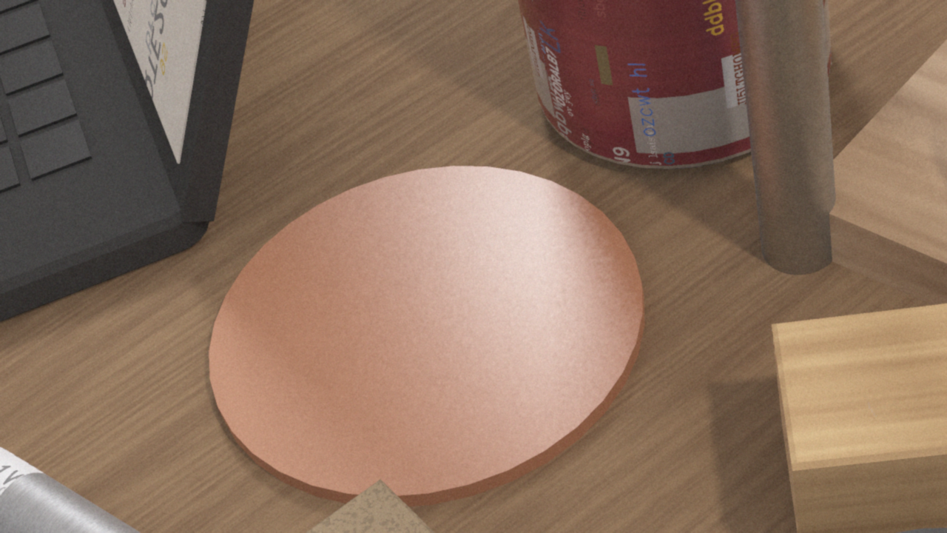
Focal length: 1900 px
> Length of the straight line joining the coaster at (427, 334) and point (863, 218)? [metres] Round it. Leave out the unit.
0.10
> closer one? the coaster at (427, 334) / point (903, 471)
point (903, 471)
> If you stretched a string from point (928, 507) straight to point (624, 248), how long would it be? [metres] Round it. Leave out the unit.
0.11
